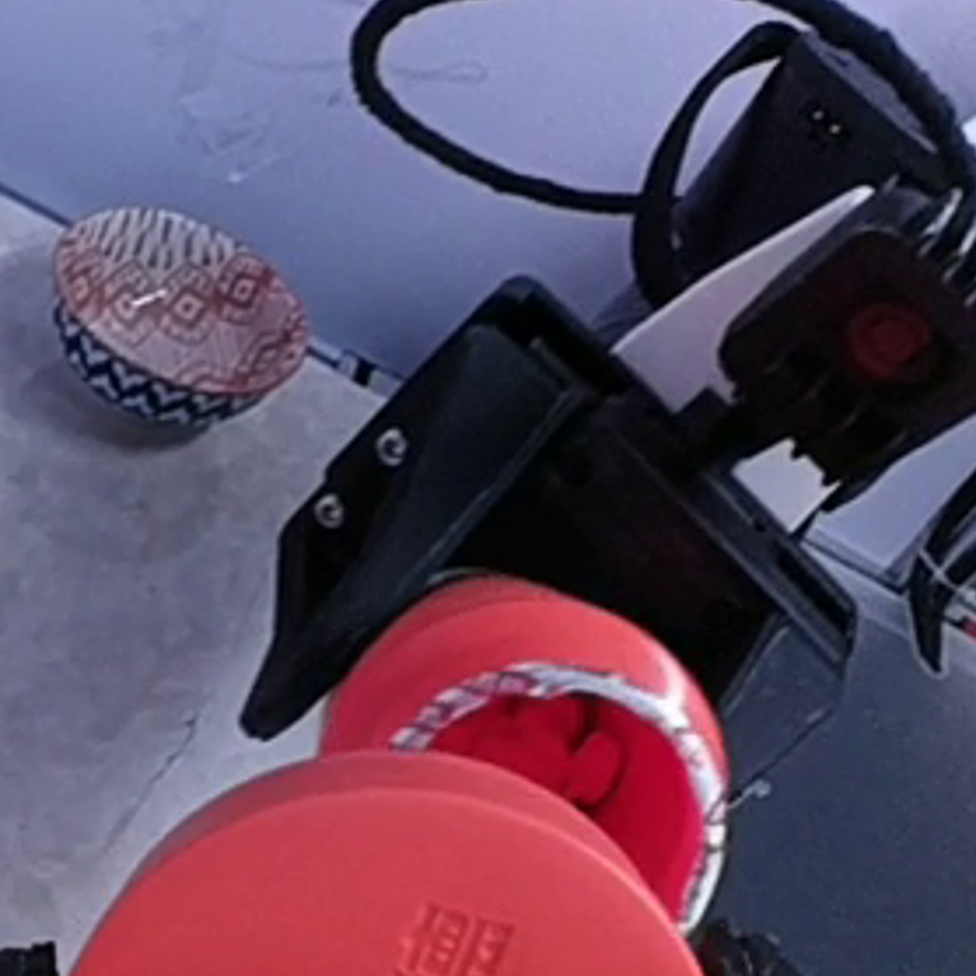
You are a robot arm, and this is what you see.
**Question:** Gust hitting the patterned bowl at pixel [176, 323] on its centre-facing side: would it move right or left in the photo?
1) right
2) left
**Answer:** 2

**Question:** In the picture, is moving to the patterned bowl at pixel [176, 323] from the centre a move towards or away from the right edge?
1) towards
2) away from
**Answer:** 2

